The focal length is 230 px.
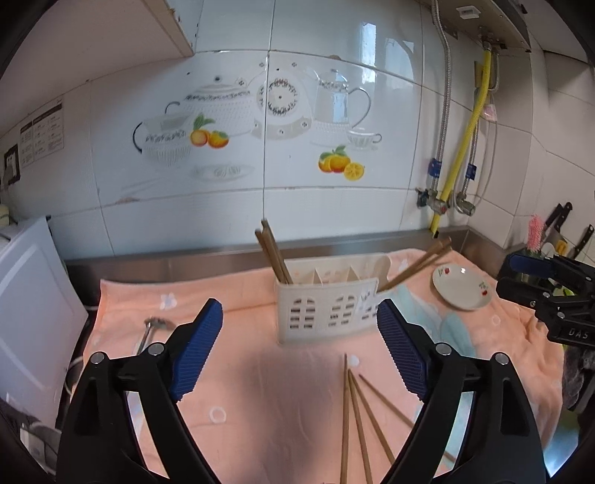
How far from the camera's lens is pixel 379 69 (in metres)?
0.331

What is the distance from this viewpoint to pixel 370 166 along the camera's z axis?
43.0 centimetres

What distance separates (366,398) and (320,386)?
0.074m

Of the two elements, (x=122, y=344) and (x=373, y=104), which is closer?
(x=122, y=344)

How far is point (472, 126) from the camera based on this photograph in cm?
35.9

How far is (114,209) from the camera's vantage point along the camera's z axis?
1.058ft

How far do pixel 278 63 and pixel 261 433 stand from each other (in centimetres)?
55.1

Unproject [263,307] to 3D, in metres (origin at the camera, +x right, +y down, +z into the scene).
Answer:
(-0.072, 0.134, 0.441)

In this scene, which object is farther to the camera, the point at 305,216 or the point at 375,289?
the point at 305,216

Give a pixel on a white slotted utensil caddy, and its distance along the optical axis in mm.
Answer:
(327,302), 320 mm

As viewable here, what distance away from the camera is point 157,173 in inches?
12.73

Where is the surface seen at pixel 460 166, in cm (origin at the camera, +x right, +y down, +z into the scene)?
(41.2, -18.9, 45.7)

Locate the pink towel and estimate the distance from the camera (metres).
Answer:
(260, 391), 0.283 metres

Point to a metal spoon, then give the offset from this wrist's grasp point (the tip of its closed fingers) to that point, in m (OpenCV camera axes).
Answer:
(149,330), offset (-0.262, 0.121, 0.183)

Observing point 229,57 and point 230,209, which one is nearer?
point 229,57

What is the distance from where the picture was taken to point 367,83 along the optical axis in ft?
1.124

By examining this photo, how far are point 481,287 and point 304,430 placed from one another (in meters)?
0.556

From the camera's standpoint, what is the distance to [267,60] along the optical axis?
0.284m

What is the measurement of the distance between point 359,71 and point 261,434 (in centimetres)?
60.2

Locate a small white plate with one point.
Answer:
(463, 287)

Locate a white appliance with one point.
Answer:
[26,298]

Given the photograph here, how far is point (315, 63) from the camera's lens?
30.5cm
